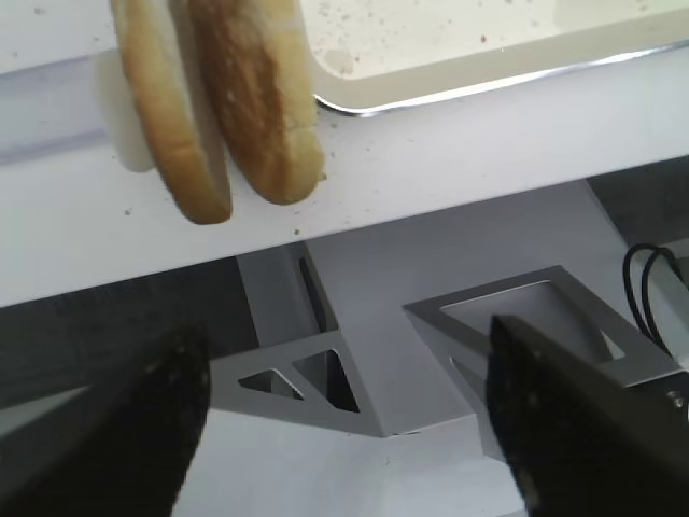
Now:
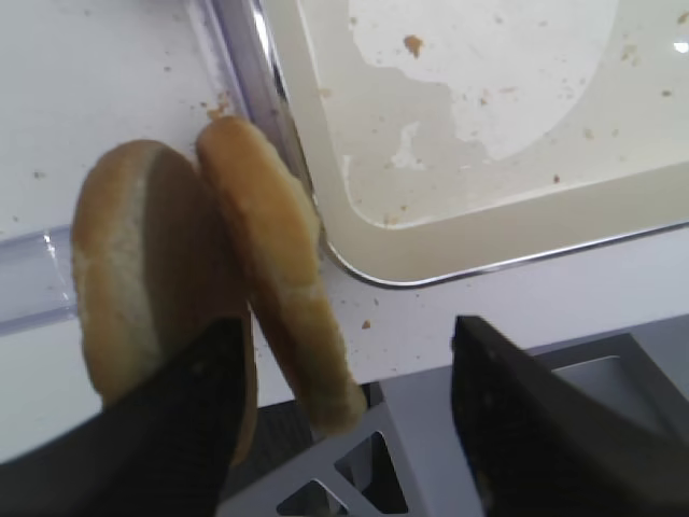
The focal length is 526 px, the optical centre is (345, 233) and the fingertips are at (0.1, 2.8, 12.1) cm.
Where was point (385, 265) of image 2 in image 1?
[343, 99]
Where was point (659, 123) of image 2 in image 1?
out of view
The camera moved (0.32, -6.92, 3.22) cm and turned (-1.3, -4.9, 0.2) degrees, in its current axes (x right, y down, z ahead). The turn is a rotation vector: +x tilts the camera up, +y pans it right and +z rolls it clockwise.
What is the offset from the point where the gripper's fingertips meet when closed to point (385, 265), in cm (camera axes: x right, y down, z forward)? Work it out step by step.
Same point in image 1: (343, 99)
Lens distortion: small
Corrected for the turn = (343, 99) rotated by (1.3, 4.9, -0.2) degrees = (388, 86)
Parallax in y = 86 - 265 = -179 px
Pixels from centre = 86 - 233 = -147 px
Depth = (focal length × move down - pixels from centre × move ahead) / parallax = (526 × (-6.92) - (-147) × 3.22) / (-179) = (-3639.92 - (-473.34)) / (-179) = -3166.58 / (-179) = 17.7 cm
Right of the camera = (x - centre x) × depth / focal length = (385 - 345) × 17.7 / 526 = 1.3 cm
Down from the camera = (y - centre y) × depth / focal length = (265 - 233) × 17.7 / 526 = 1.1 cm
From the fingertips = (right, down, depth) - fingertips = (1.3, 1.1, 17.7) - (0.1, 2.8, 12.1) = (1.2, -1.7, 5.6) cm
Between the fingers? no
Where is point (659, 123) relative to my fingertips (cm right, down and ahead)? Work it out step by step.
Same point in image 1: out of view, so can't triangulate
Depth ≈ 17.9 cm
Right of the camera ≈ 10.5 cm
Down from the camera ≈ -3.7 cm
From the fingertips = (right, down, depth) - fingertips = (10.5, -3.7, 17.9) - (0.1, 2.8, 12.1) = (10.4, -6.5, 5.8) cm
Between the fingers? no
